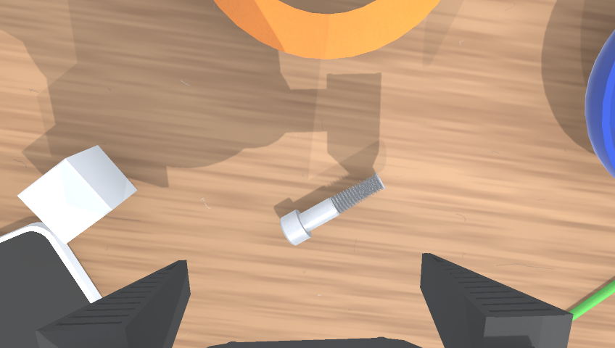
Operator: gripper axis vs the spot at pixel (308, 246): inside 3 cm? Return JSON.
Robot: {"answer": true}
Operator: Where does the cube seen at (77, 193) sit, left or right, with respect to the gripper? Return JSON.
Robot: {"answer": "left"}
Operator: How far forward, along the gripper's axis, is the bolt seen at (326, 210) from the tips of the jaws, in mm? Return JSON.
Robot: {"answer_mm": 43}
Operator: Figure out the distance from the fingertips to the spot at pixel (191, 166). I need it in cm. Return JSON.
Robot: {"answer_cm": 8.3}
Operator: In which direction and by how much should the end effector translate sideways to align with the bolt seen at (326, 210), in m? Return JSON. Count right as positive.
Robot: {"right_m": 0.011}
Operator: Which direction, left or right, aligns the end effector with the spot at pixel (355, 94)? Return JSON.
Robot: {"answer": "right"}
